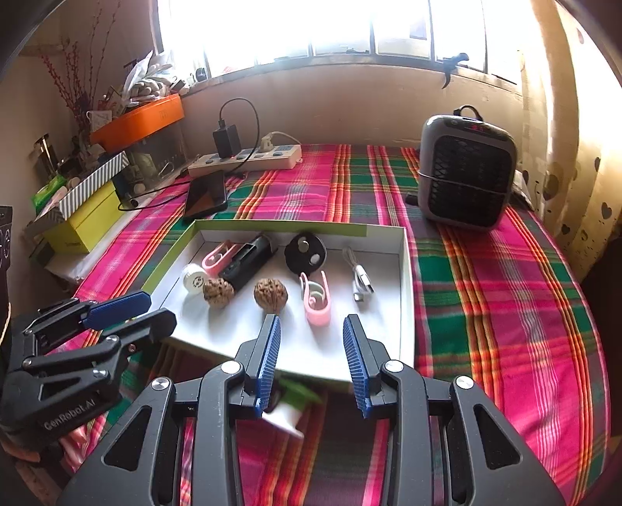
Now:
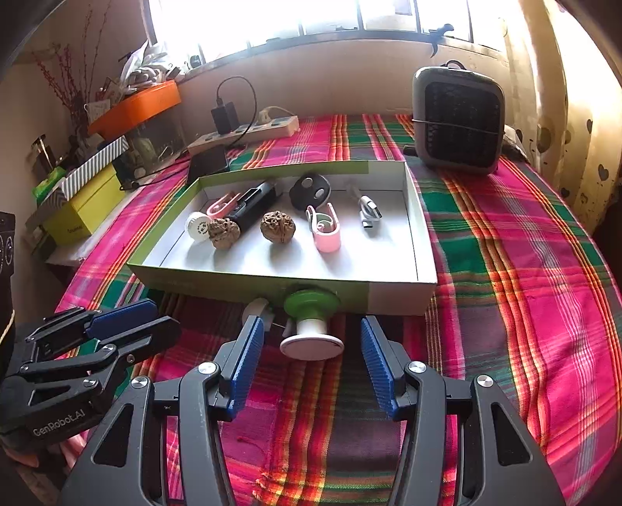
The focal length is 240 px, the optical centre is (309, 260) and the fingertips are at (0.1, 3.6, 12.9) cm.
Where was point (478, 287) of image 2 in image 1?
[456, 370]
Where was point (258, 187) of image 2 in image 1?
[253, 242]
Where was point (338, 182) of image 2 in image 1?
[334, 241]
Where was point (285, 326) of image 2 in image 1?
[273, 396]
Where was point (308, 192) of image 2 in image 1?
[303, 256]
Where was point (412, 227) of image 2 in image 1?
[402, 304]
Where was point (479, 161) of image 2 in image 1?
[481, 221]
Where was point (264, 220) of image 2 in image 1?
[257, 288]
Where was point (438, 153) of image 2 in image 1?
[441, 211]
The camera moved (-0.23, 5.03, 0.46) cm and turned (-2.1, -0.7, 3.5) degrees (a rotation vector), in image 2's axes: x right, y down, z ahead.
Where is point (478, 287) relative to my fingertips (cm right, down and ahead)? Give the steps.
Same point in image 1: (456, 370)
Lens distortion: too large to triangulate
Depth by eye ≈ 13.7 cm
Right of the camera ≈ 11.9 cm
Down from the camera ≈ 1.9 cm
Offset = (right, down, depth) - fingertips = (11.9, 1.9, 13.7) - (0.1, 3.6, 12.9) = (11.8, -1.7, 0.8) cm
Between the fingers? no
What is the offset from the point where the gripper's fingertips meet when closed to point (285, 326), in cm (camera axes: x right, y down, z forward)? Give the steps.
Same point in image 1: (273, 396)
Lens distortion: too large to triangulate
Depth by eye ≈ 13.8 cm
Right of the camera = (x - centre x) × depth / focal length = (285 - 309) × 13.8 / 240 = -1.4 cm
Down from the camera = (y - centre y) × depth / focal length = (326 - 260) × 13.8 / 240 = 3.8 cm
Offset = (right, down, depth) - fingertips = (-1.4, 3.8, 13.8) - (0.1, 3.6, 12.9) = (-1.5, 0.2, 0.9) cm
Between the fingers? maybe
